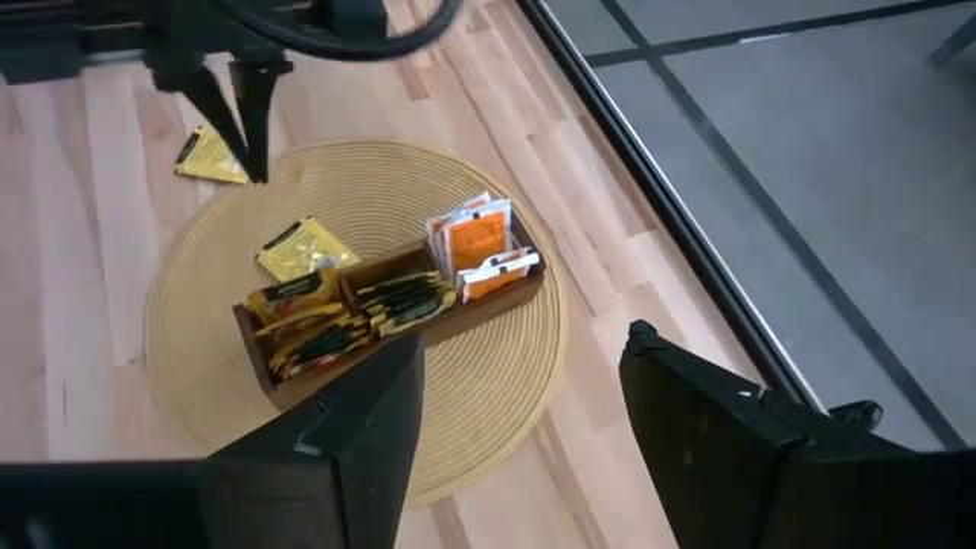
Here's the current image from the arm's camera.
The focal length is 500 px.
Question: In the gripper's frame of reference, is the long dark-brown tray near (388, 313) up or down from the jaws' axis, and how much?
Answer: 10.5 cm down

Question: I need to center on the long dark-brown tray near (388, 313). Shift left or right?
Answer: left

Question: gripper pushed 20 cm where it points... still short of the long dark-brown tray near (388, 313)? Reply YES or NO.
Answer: YES

